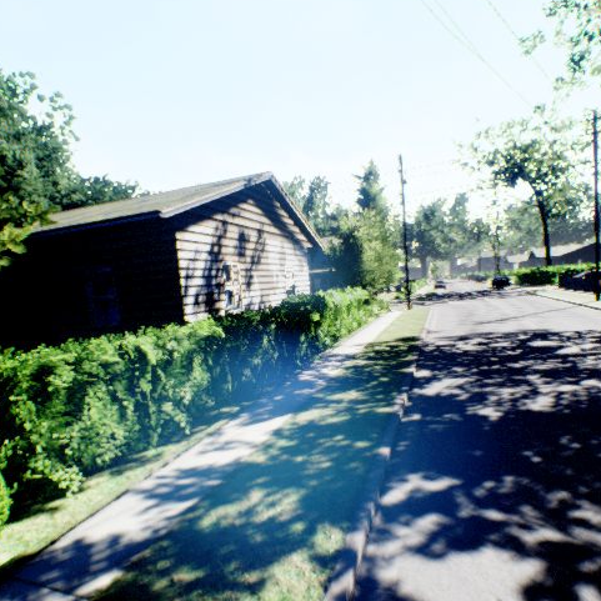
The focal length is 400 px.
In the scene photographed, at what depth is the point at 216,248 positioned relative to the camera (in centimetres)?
1166

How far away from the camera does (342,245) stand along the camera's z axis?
24460 millimetres

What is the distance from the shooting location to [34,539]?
4450 millimetres

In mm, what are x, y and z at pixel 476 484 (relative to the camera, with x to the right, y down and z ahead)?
(2228, 2340, 5001)

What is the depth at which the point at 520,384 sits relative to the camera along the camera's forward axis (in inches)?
364

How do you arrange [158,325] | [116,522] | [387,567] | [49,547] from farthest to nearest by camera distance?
[158,325] → [116,522] → [49,547] → [387,567]

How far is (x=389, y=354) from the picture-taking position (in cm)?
1364

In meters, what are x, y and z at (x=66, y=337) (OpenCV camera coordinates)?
(-6.77, 1.11, 11.37)

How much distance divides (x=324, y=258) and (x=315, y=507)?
191 feet

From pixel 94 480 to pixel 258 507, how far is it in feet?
9.61

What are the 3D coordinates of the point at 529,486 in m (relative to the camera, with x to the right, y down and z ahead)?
(2.80, 2.29, 4.85)

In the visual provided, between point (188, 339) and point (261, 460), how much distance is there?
306 cm

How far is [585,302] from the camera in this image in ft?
84.4

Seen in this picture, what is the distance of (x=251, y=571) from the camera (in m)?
3.54

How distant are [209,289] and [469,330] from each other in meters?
12.7

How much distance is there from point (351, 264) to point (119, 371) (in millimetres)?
17945

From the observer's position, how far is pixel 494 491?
15.7 ft

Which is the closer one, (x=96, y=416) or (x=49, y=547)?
(x=49, y=547)

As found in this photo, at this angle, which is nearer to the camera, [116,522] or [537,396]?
[116,522]

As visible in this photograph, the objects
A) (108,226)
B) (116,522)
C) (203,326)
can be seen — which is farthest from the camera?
(108,226)

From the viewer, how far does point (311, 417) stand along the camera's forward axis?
7671 mm

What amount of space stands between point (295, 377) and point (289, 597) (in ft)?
26.3
